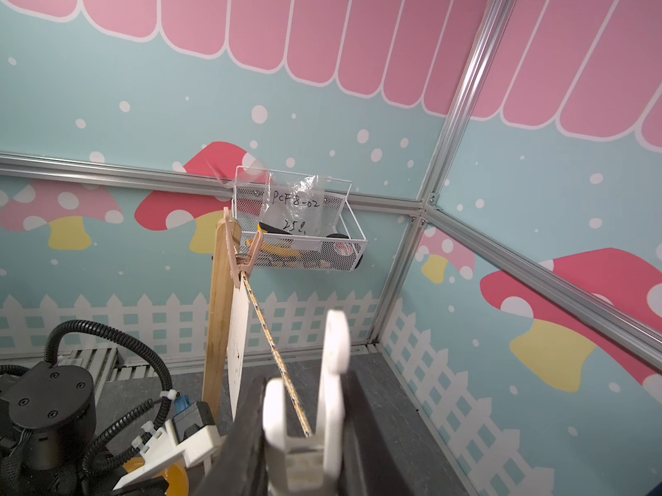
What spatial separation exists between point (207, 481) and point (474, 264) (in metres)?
0.687

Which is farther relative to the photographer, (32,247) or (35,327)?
(35,327)

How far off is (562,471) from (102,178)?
35.41 inches

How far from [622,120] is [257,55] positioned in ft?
1.882

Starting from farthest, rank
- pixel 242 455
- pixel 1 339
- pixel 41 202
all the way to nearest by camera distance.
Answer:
pixel 1 339 > pixel 41 202 > pixel 242 455

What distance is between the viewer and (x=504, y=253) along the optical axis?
56.6 cm

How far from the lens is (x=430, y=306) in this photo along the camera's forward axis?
2.488ft

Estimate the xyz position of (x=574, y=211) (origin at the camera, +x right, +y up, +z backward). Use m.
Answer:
(0.392, 0.056, -0.504)

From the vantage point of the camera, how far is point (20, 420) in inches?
7.93

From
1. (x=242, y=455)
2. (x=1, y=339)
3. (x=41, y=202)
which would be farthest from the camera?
(x=1, y=339)

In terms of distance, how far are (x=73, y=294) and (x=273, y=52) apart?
23.85 inches

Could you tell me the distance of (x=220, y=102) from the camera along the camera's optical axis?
480 millimetres

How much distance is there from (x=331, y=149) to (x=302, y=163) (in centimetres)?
6.9

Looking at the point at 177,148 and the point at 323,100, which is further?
the point at 323,100

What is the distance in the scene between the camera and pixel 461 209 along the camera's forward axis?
2.252ft

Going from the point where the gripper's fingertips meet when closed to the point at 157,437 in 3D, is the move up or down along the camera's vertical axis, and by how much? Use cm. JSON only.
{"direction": "down", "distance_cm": 13.0}

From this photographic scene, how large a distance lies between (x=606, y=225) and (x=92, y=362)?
38.98 inches

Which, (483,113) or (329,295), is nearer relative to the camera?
(483,113)

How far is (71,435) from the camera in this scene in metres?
0.222

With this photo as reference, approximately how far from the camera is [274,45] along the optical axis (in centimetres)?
47.7

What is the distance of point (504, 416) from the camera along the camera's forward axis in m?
0.594

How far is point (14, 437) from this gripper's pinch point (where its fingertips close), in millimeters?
308

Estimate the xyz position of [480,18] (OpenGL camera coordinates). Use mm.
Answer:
(308, 448, -610)

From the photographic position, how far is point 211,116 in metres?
0.483

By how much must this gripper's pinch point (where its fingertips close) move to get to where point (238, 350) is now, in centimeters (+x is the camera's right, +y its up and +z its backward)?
(-9.5, -6.1, -21.3)

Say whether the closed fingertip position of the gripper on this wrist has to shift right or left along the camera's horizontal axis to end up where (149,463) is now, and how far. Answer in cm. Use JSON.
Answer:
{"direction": "left", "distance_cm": 16.3}

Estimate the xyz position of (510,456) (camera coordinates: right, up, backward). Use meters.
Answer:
(0.334, -0.368, -0.581)
